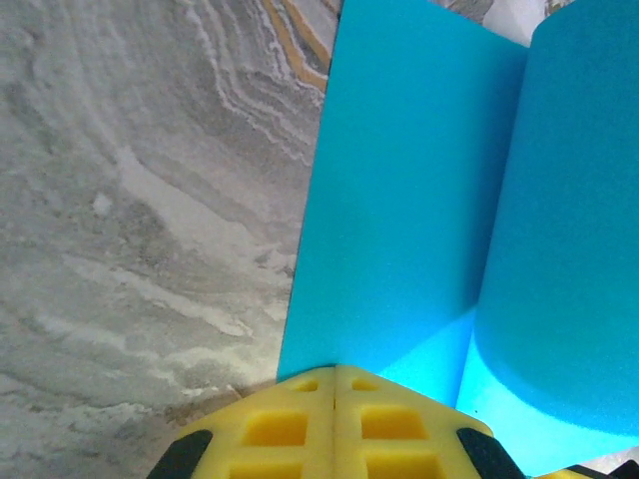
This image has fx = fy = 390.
<question>Would the paper near (399, 200) be farther from the viewpoint than the surface at (68, 144)? Answer yes or no.</question>
<answer>Yes.</answer>
<question>distance from camera to the surface at (349, 283) in cm? Roughly is fine. Digits only.</question>
<answer>8</answer>
<question>What's the distance from my viewpoint to the surface at (261, 284) in cm? Roughly is fine. Digits only.</question>
<answer>7</answer>
<question>Quick one: depth of the surface at (417, 150) in cm? Roughly is fine. Digits only.</question>
<answer>8</answer>
